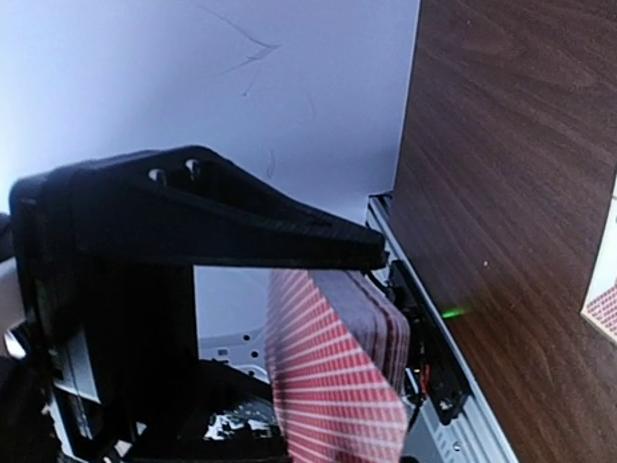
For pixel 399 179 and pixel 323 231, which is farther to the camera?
pixel 399 179

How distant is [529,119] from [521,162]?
0.031 metres

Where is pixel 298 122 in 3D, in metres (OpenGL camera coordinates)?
(-0.013, 0.132, -0.537)

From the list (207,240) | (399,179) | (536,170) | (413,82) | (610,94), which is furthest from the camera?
(399,179)

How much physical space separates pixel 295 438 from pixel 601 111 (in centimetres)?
22.8

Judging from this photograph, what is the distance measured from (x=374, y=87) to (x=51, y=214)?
471 millimetres

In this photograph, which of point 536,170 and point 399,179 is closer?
point 536,170

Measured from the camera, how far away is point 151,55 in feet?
1.492

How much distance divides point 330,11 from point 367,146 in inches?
7.19

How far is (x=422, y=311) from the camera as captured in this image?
1.542 feet

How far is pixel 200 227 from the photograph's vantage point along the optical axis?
0.349 feet

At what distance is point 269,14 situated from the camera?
0.451 m

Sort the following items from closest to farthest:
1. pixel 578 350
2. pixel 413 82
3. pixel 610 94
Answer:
pixel 610 94 < pixel 578 350 < pixel 413 82

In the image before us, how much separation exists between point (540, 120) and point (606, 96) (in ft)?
0.209

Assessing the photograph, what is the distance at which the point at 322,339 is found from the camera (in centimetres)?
9.9

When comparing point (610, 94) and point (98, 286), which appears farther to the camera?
point (610, 94)

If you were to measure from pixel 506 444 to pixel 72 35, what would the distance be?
1.917 feet

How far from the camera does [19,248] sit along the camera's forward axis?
111 millimetres

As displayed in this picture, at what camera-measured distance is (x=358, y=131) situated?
55.7 centimetres

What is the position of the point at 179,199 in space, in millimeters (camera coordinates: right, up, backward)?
(-31, 8, -107)

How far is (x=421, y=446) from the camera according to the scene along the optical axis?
1.622 feet

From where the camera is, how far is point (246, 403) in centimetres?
16.4

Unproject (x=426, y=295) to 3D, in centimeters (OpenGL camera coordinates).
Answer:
(12.6, -6.9, -47.1)
